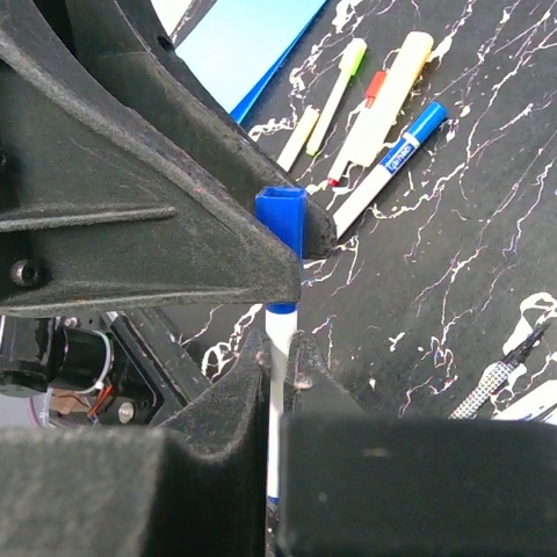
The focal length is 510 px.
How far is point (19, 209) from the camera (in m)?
0.126
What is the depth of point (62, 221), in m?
0.121
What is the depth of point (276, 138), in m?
0.488
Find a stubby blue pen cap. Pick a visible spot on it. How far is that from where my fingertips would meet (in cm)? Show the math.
Where the fingertips would meet: at (284, 343), depth ≈ 14.9 cm
Stubby blue pen cap: at (431, 118), depth ≈ 38.4 cm
Ahead = object depth - fingertip depth = 38.4 - 14.9 = 23.5 cm
Right of the fingertips ≈ 10.0 cm
Down from the fingertips ≈ -14.4 cm
Straight-line distance = sqrt(ahead^2 + right^2 + down^2) = sqrt(23.5^2 + 10.0^2 + (-14.4)^2) = 29.3 cm
